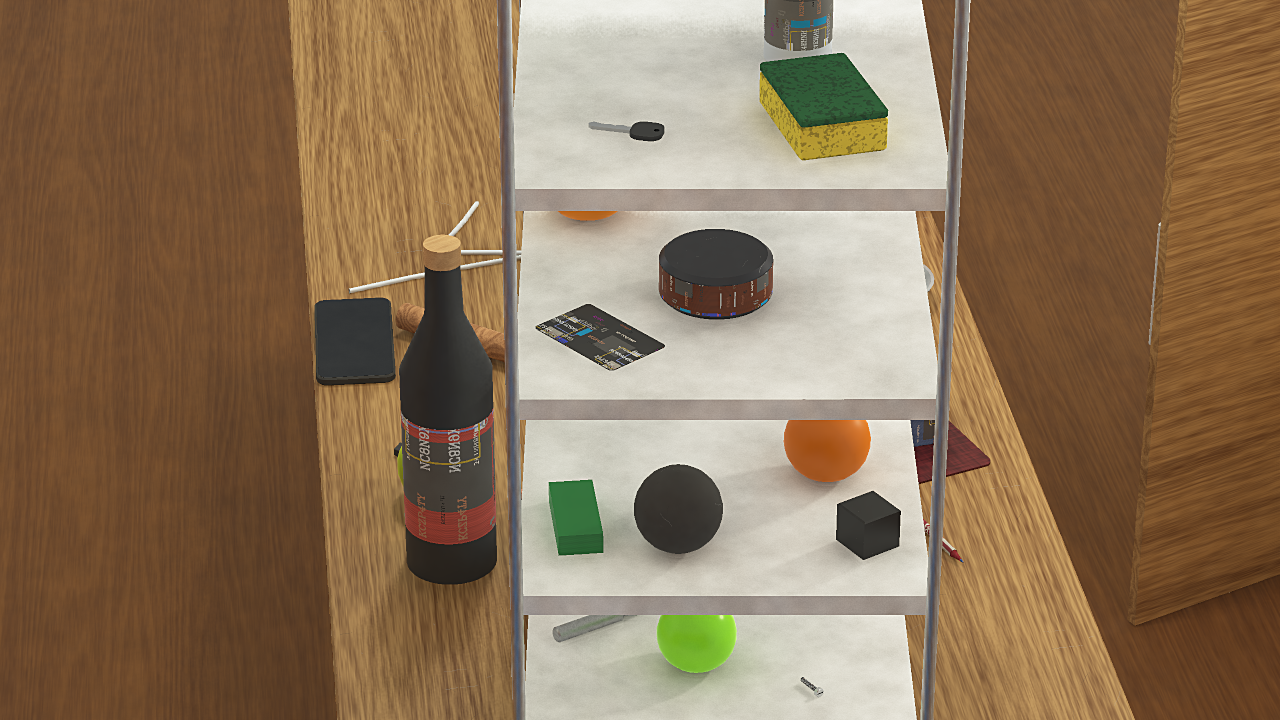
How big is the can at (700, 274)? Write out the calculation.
Real span ≈ 8.3 cm
Opposite edges: (659, 274), (772, 274)
Apparent span = 772 - 659 = 113 px
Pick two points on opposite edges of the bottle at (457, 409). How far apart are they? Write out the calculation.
Real span ≈ 7.5 cm
Opposite edges: (401, 411), (493, 408)
Apparent span = √((493 - 401)² + (411 - 408)²) = 92 px
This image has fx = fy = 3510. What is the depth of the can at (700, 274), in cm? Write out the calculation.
Distance from the camera = focal length × real span / apparent span = 3510 × 8.3 / 113 = 257.8 cm
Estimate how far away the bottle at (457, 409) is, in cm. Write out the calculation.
Distance from the camera = focal length × real span / apparent span = 3510 × 7.5 / 92 = 286.1 cm
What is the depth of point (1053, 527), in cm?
299.2
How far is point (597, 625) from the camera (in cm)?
282.2
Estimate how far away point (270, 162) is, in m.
5.15
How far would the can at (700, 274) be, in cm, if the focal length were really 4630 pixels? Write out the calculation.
Distance from the camera = focal length × real span / apparent span = 4630 × 8.3 / 113 = 340.1 cm
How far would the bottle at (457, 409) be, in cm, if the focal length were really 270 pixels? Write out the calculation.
Distance from the camera = focal length × real span / apparent span = 270 × 7.5 / 92 = 22.0 cm
